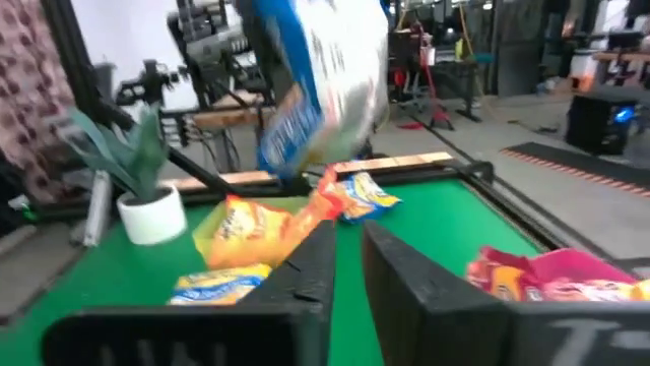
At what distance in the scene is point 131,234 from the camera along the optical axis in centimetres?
56.9

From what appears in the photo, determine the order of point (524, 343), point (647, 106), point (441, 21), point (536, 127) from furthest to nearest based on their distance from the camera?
point (441, 21)
point (536, 127)
point (647, 106)
point (524, 343)

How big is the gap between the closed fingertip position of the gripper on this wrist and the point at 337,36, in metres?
0.11

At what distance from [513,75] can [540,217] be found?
326.4 centimetres

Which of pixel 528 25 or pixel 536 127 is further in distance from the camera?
pixel 528 25

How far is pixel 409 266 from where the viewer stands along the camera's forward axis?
2.83 inches

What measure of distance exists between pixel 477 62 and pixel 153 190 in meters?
4.67

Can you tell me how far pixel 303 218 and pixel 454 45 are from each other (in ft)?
14.52

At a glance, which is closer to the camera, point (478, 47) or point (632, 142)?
point (632, 142)

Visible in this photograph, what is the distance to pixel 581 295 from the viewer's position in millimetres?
253

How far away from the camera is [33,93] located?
1851mm

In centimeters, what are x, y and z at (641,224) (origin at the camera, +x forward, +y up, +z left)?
(183.9, -24.7, -179.5)

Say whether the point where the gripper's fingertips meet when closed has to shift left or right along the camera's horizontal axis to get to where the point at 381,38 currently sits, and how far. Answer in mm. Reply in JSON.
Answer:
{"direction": "right", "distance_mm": 23}

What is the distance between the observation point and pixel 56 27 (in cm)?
52.5

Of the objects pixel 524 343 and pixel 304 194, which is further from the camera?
pixel 304 194

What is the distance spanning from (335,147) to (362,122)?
0.070 ft

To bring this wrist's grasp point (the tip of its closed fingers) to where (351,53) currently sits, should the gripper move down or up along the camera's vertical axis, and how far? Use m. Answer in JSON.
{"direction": "up", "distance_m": 0.085}

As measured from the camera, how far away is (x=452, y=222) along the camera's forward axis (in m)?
0.56

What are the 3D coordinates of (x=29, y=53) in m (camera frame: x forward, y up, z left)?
(1.821, 0.706, 1.628)

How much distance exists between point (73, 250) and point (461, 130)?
151.11 inches

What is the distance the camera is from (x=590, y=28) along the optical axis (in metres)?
3.67

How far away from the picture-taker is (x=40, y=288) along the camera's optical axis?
1.582ft

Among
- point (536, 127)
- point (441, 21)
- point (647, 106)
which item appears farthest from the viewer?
point (441, 21)

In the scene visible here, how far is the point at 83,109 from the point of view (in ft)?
1.89

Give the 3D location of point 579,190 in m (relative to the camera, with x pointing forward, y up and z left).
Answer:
(2.254, -0.071, -1.774)

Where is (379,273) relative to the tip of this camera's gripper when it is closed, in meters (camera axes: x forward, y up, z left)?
(-0.028, -0.004, -0.003)

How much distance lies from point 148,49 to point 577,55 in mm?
4877
